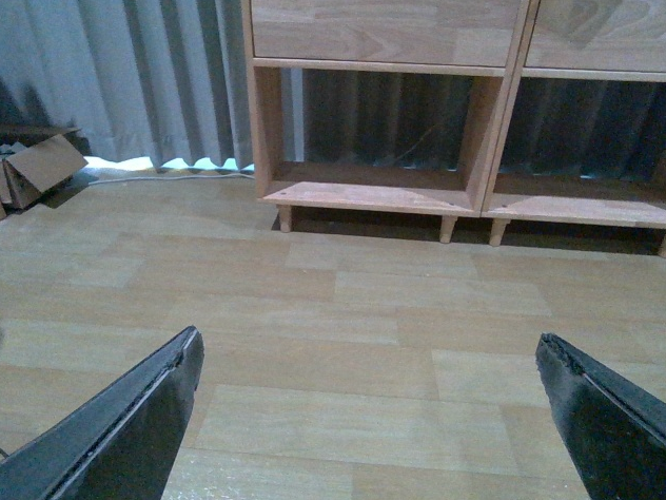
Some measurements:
<question>Give a pixel on a shelf, and its distance along the optical axis in centimetres.</question>
<answer>375,115, 135.7 centimeters</answer>
<question>which one is more distant the surface at 410,418 or the surface at 651,209</question>
<answer>the surface at 651,209</answer>
